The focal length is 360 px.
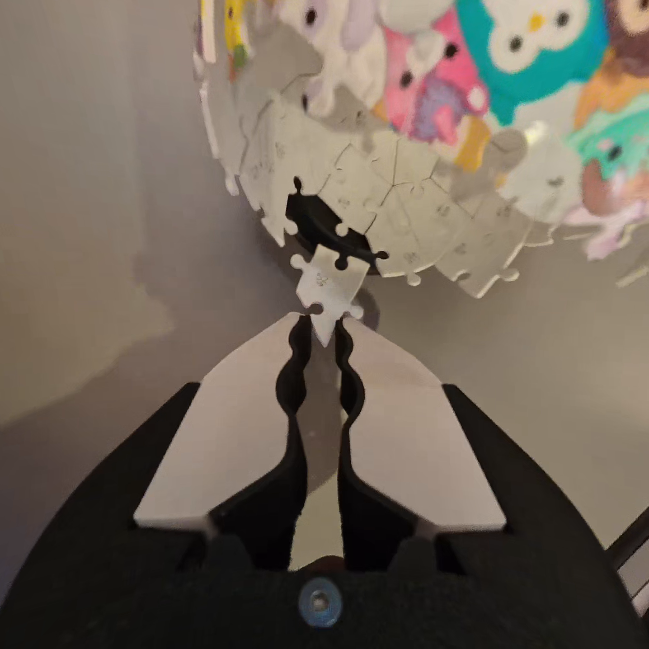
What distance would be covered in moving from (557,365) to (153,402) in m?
0.219

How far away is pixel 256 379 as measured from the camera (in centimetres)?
9.3

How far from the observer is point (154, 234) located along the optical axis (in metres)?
0.163

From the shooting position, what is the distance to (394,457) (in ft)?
0.238

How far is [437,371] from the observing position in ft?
0.642

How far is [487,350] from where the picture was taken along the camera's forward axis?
0.650 feet

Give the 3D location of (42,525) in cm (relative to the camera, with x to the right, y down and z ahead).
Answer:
(-14.1, 10.2, 17.5)

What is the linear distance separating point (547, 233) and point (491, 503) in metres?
0.121

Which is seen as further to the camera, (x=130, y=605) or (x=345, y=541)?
(x=345, y=541)

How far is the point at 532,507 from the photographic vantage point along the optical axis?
63mm

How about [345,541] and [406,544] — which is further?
[345,541]

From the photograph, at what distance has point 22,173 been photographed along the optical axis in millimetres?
151

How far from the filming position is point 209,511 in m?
0.061

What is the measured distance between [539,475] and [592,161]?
55mm

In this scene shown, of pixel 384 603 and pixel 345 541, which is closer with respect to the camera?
pixel 384 603

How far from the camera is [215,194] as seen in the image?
0.164 meters

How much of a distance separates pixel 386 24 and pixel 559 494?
0.266 feet

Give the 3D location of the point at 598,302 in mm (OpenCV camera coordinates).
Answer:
(152, -11, 203)

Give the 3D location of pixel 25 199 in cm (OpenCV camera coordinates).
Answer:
(-12.1, -5.0, 15.3)

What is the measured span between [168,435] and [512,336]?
18.4cm

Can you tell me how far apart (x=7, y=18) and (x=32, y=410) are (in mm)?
155
